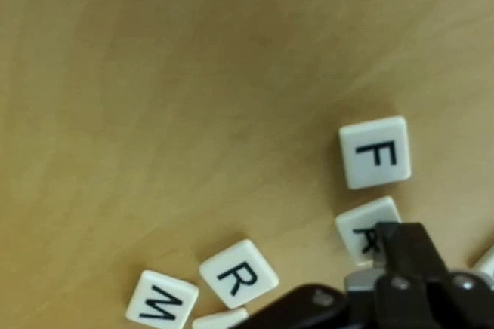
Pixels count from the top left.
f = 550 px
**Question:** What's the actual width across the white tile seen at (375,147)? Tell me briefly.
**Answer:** About 0.019 m.

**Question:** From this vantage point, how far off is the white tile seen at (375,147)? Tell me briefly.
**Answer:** Somewhere near 0.155 m.

